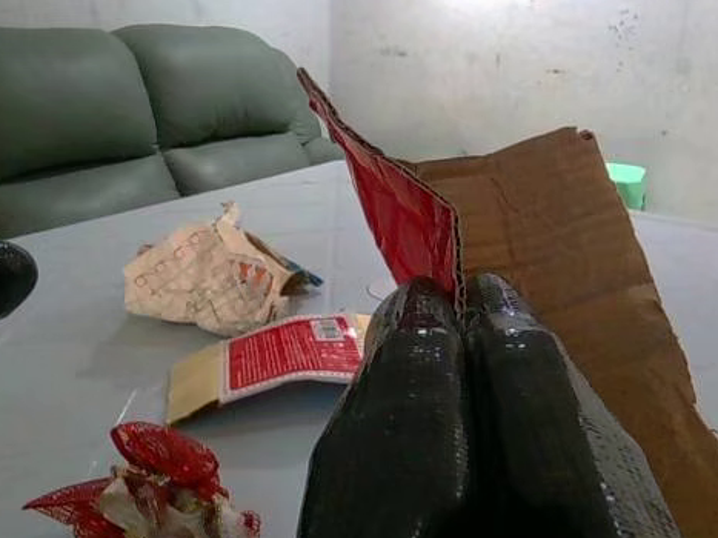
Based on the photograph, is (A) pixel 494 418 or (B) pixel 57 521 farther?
(B) pixel 57 521

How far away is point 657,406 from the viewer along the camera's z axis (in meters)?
0.12

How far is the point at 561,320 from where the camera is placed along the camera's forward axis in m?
0.14

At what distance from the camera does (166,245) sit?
435 mm

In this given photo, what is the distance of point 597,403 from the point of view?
6.7 cm

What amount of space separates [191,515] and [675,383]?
18.0 cm

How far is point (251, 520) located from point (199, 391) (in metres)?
0.12

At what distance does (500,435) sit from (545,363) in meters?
0.01

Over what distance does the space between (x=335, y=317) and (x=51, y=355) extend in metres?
0.19

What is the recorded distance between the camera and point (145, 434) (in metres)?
0.26

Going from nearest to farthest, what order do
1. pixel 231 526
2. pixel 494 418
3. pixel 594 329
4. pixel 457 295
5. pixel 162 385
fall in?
pixel 494 418 < pixel 457 295 < pixel 594 329 < pixel 231 526 < pixel 162 385

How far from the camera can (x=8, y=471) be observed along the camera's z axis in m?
0.31

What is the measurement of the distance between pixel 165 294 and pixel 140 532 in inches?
8.55

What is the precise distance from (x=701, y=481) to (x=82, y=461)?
292mm

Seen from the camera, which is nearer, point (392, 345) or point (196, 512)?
point (392, 345)

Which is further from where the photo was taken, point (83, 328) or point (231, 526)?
point (83, 328)

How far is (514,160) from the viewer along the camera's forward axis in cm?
15.6

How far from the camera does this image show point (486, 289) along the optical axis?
0.11 meters

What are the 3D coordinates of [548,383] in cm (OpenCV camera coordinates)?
(2.0, 1.2, 6.6)

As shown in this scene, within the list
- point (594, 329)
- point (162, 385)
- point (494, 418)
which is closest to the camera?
point (494, 418)

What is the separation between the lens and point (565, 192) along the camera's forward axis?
0.485 feet

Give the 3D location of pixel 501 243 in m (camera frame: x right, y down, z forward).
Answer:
(0.034, -0.006, 0.148)

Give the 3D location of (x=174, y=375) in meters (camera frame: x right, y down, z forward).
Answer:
(-0.112, 0.065, 0.385)
